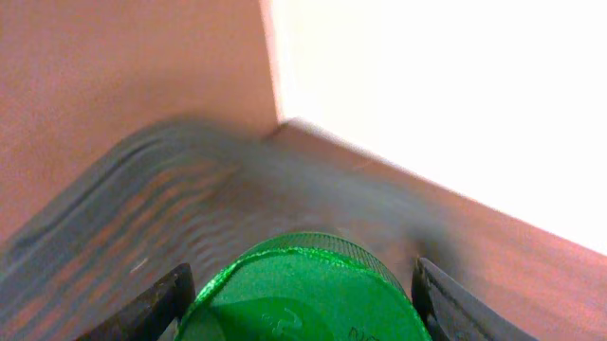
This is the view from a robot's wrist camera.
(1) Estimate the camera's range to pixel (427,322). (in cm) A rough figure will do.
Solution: 8cm
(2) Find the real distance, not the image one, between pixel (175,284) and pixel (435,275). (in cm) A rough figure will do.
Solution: 7cm
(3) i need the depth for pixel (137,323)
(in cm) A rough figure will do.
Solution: 6cm
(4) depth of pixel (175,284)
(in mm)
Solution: 80mm
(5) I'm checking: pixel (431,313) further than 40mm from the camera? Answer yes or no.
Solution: yes
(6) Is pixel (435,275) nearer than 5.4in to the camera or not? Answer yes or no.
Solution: yes
